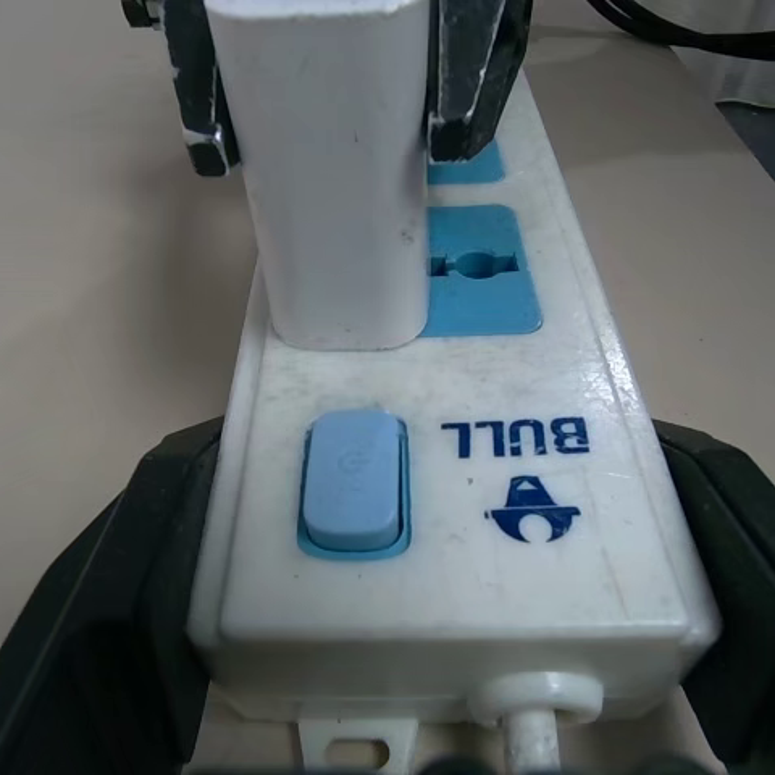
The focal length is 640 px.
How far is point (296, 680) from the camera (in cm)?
7.3
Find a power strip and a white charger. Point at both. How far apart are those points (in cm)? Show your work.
Power strip: at (557, 486), depth ≈ 7.5 cm
White charger: at (330, 180), depth ≈ 7.0 cm
Offset in the image plane ≈ 4.4 cm
Depth offset = 7.5 − 7.0 = 0.5 cm
Total distance = √(offset in the image plane² + depth offset²) = √(4.4² + 0.5²) = 4.4 cm
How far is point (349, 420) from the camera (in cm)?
8.0
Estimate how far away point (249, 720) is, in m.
0.09
